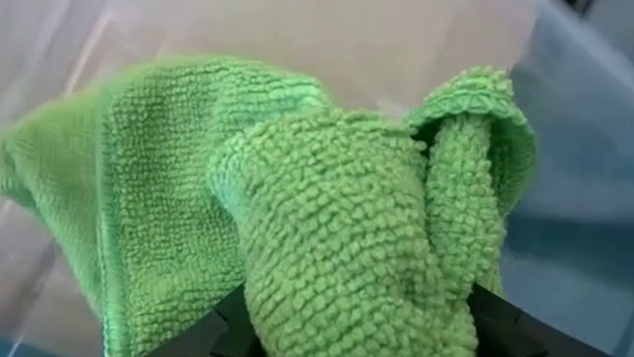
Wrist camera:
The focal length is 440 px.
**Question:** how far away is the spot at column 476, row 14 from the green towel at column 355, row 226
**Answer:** About 23.6 centimetres.

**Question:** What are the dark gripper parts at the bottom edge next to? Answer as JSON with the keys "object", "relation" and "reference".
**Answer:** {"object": "dark gripper parts", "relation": "next to", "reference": "green cloth"}

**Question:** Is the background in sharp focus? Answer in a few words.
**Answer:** No, it's blurry.

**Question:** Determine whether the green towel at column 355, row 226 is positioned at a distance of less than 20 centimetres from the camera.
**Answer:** yes

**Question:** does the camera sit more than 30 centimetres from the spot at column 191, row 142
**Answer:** no

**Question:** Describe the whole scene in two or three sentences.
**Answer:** A bunched-up green cloth with a nubby, terry-like texture fills most of the view, with dark gripper parts at the bottom edge partly hidden by it. Behind it is a blurred background that is pale and pinkish-grey on the left and blue on the right.

